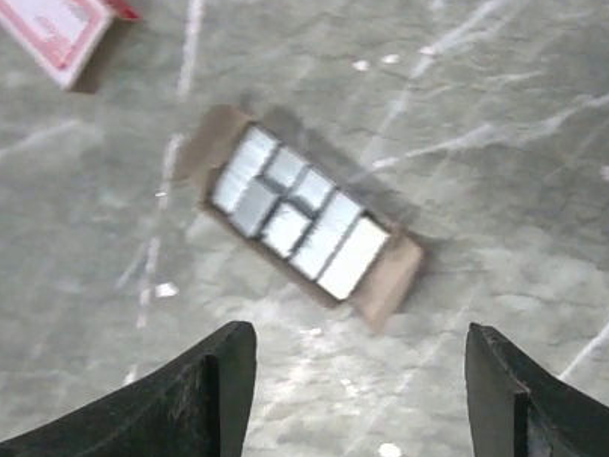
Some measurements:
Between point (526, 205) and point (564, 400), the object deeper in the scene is point (526, 205).
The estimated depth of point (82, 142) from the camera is 287 mm.
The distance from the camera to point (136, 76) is 272 mm.
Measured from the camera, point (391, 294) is 240 mm away.
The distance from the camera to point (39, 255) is 302 mm.
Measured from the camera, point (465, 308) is 231 mm away.
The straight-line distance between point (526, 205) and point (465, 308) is 43 mm.
